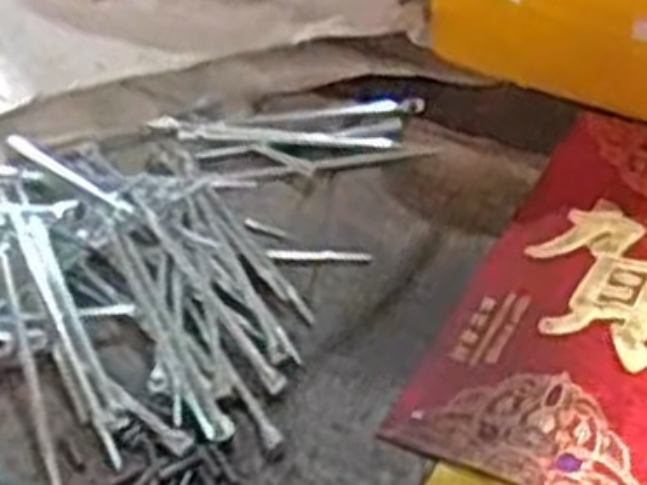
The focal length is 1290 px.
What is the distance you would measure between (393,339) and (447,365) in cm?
2.0

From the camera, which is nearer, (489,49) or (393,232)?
(393,232)

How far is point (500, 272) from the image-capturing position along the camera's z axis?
42.7cm

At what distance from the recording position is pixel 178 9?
52.2cm

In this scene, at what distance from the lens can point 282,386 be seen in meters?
0.402

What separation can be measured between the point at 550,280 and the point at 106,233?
0.469ft

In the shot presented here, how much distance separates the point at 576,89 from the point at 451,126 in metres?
0.050

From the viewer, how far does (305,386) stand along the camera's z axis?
402mm

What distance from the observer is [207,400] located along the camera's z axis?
1.301 ft

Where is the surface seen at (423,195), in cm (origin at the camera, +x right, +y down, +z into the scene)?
(3.5, -1.7, 46.0)

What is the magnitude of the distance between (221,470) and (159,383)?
3.7cm

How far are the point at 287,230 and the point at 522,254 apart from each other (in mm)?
81

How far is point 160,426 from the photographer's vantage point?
15.40 inches

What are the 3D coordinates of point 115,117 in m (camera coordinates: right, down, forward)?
(-0.075, -0.047, 0.494)

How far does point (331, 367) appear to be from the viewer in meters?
0.406

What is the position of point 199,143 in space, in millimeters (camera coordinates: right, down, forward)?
(-43, -35, 472)

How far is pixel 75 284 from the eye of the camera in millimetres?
430

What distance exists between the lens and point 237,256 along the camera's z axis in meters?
0.435
